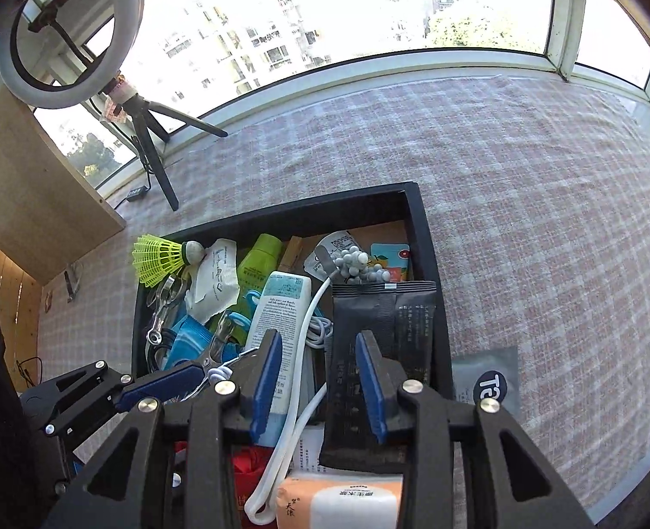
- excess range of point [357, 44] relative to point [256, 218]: 8 centimetres
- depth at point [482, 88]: 30 centimetres
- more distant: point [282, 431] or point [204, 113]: point [204, 113]
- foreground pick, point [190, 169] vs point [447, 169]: point [447, 169]
